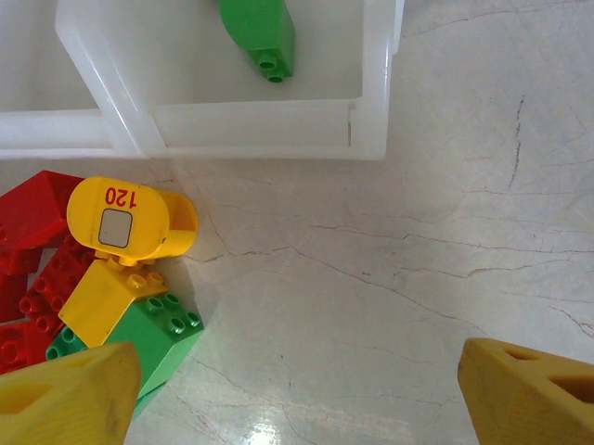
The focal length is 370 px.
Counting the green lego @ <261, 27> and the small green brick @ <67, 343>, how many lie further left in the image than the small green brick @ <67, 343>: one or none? None
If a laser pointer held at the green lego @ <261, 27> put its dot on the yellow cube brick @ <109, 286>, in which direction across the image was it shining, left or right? Left
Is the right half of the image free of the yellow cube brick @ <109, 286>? Yes
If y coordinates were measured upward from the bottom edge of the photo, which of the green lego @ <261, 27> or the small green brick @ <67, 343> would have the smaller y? The small green brick
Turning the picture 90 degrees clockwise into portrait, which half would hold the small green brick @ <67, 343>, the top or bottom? Top
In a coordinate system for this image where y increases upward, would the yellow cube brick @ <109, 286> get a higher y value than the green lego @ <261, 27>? No
